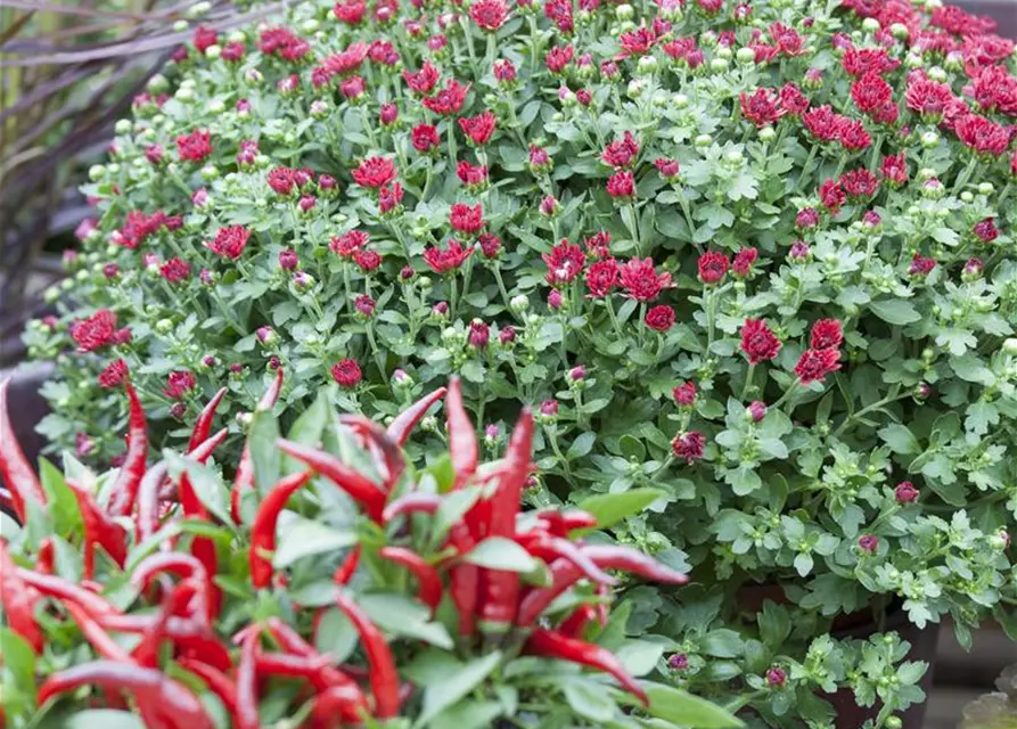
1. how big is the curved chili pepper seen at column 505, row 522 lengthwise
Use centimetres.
About 6.4 centimetres, I think.
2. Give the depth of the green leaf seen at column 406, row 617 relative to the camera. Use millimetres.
It's about 547 millimetres away.
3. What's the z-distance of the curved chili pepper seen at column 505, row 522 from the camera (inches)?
22.5 inches from the camera.
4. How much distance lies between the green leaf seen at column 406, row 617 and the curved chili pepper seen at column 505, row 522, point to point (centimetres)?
Straight line: 4.4 centimetres.
